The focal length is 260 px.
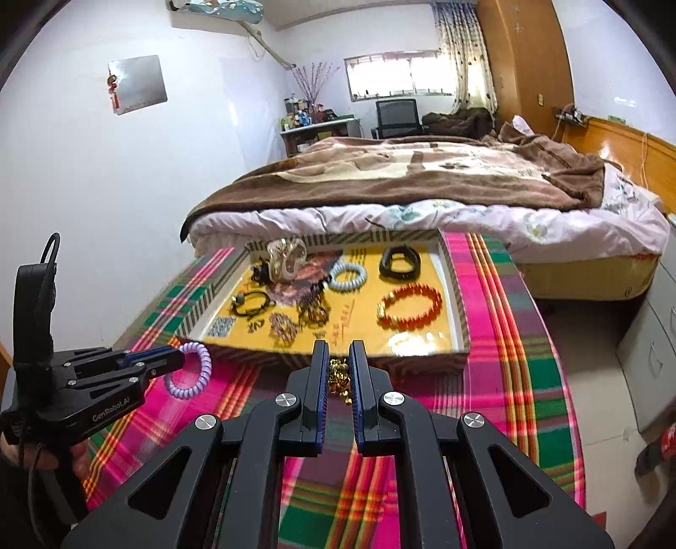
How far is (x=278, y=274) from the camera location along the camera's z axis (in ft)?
1.187

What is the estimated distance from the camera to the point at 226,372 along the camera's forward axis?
259mm

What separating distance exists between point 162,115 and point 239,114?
80.3 centimetres

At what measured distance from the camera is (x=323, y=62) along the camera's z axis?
2095 mm

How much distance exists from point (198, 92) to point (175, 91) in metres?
0.218

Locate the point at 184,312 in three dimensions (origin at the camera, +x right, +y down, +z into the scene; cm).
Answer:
(-24.4, 4.6, 36.8)

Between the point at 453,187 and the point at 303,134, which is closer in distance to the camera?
the point at 453,187

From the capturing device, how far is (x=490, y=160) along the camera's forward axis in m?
1.031

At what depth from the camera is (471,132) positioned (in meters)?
1.812

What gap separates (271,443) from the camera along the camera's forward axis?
0.184ft

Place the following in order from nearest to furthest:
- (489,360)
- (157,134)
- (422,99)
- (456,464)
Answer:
(456,464) → (489,360) → (157,134) → (422,99)

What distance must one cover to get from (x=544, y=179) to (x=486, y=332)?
1.028 metres

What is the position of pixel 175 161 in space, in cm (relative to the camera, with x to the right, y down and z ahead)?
(-101.2, -76.9, 128.2)

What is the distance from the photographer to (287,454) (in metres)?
0.063

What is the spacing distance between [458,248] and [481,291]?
105mm

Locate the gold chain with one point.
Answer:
[340, 380]

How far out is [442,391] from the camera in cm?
20.1

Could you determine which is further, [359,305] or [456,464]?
[359,305]
